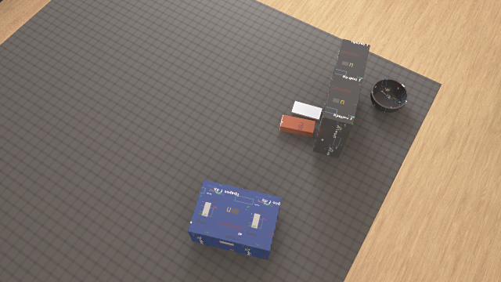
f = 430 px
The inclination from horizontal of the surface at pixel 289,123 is 1°.
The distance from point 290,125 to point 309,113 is 7.2 cm.
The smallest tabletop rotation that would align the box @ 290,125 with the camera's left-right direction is 13°.
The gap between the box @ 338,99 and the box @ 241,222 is 17.6 cm.
